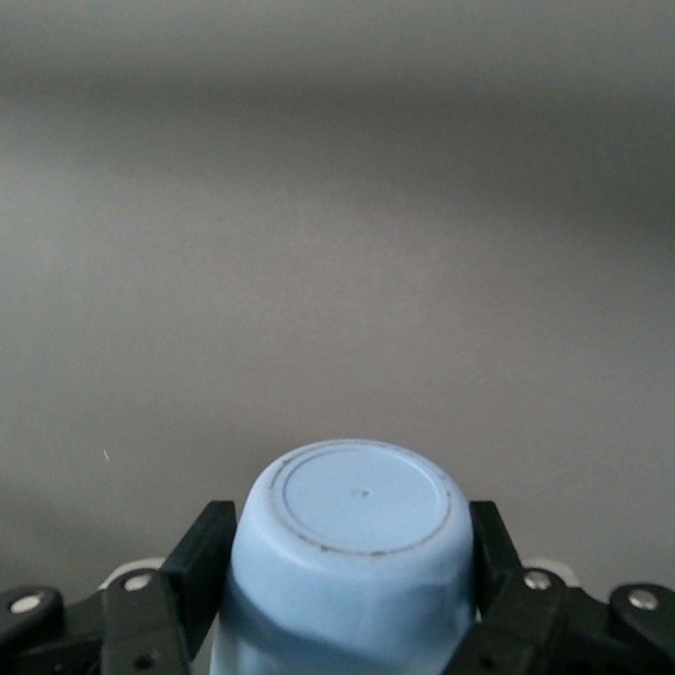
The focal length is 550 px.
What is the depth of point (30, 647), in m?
0.097
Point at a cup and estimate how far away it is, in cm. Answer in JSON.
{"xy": [349, 580], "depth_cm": 11.0}
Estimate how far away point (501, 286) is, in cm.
37.8
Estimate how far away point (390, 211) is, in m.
0.416
